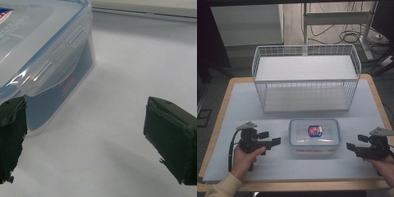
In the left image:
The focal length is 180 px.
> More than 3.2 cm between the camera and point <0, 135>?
yes
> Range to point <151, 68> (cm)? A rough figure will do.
19 cm
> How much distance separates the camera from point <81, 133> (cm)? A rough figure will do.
16 cm
